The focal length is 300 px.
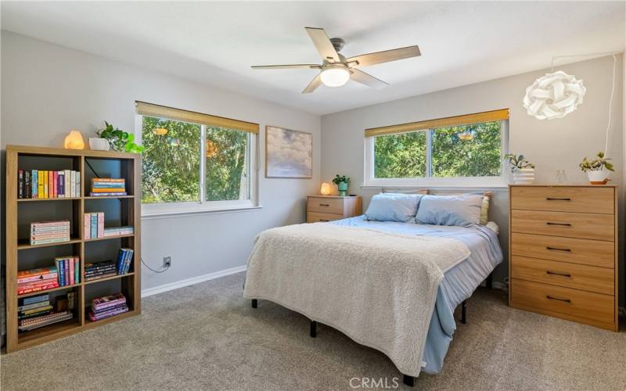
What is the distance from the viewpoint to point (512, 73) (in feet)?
9.79

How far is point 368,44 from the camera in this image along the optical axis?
7.79 feet

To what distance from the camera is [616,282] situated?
86.2 inches

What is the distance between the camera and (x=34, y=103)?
2301 mm

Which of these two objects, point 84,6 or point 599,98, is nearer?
point 84,6

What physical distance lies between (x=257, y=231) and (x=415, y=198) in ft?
6.74

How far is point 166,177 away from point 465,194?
3.27 metres

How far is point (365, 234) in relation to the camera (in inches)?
92.1

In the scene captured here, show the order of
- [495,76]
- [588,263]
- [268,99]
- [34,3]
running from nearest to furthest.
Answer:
[34,3], [588,263], [495,76], [268,99]

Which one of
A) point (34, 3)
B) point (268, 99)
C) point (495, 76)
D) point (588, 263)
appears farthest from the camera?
point (268, 99)

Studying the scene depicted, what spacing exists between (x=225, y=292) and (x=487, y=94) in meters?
3.49

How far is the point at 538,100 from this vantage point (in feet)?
7.48

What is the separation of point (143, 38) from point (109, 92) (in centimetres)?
71

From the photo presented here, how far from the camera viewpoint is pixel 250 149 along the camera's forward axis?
3943 mm

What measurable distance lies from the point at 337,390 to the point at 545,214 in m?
2.20

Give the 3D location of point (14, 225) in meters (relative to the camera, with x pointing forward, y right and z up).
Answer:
(1.95, -1.97, -0.20)

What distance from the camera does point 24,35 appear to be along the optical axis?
2.25 m

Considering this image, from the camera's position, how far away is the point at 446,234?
7.93 ft

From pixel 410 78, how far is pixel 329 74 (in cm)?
131

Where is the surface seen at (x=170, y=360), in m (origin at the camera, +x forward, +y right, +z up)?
(1.85, -0.89, -1.03)

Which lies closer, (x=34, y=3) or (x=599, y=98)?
(x=34, y=3)

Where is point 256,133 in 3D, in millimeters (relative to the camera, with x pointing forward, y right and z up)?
(3910, -750, 823)

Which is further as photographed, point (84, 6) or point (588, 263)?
point (588, 263)
